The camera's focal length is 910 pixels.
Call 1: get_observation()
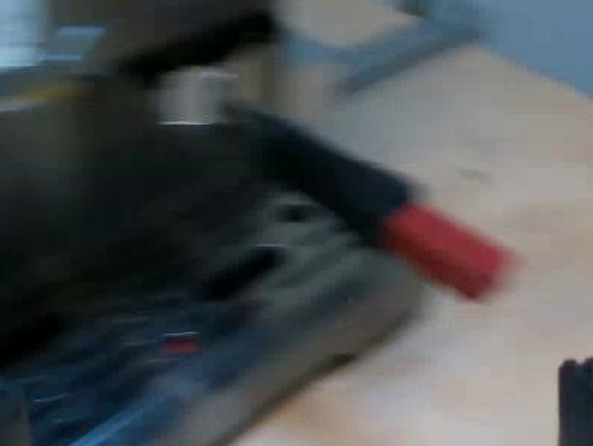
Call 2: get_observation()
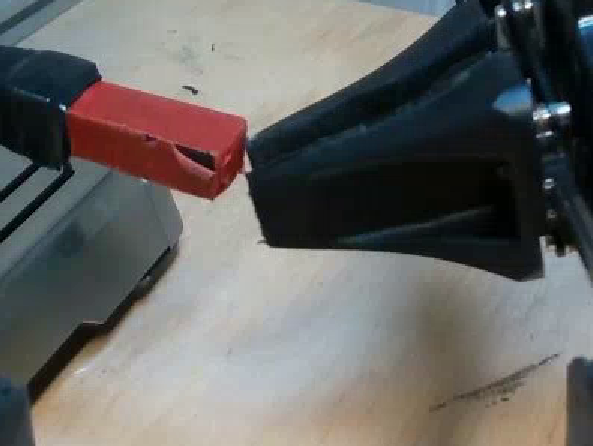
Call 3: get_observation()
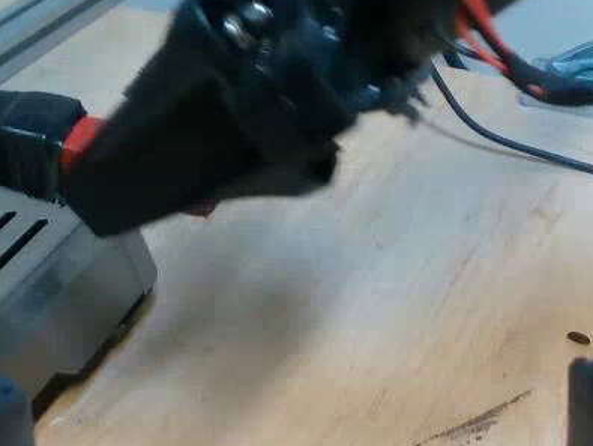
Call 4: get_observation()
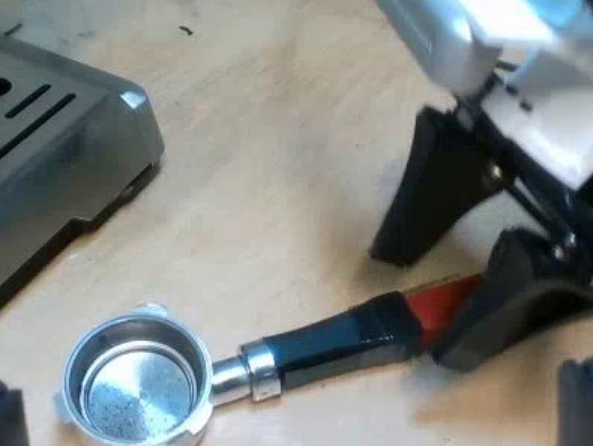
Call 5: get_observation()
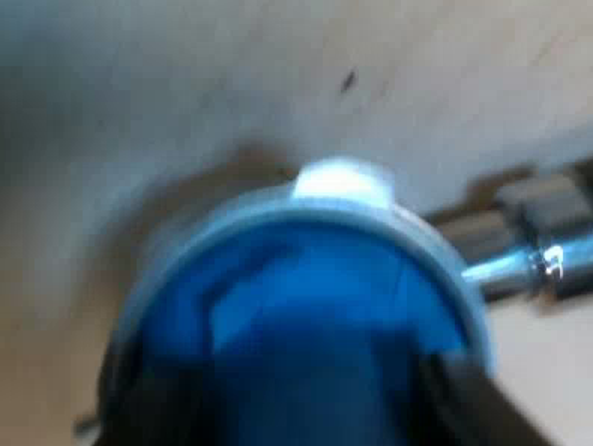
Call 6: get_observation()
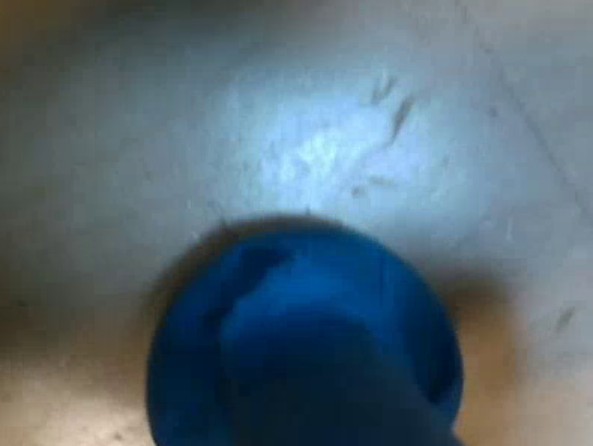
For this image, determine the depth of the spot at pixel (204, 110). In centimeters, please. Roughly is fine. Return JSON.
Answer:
{"value_cm": 14}
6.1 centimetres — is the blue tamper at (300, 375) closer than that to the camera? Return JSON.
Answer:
{"value": false}
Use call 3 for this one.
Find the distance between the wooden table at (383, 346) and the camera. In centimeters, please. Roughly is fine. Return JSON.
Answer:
{"value_cm": 41}
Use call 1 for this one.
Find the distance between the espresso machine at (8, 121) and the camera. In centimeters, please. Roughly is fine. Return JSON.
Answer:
{"value_cm": 41}
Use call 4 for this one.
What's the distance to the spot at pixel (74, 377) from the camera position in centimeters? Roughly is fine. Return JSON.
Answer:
{"value_cm": 37}
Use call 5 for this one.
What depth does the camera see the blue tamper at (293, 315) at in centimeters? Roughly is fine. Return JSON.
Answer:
{"value_cm": 12}
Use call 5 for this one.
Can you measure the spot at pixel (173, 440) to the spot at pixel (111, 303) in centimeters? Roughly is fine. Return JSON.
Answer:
{"value_cm": 7}
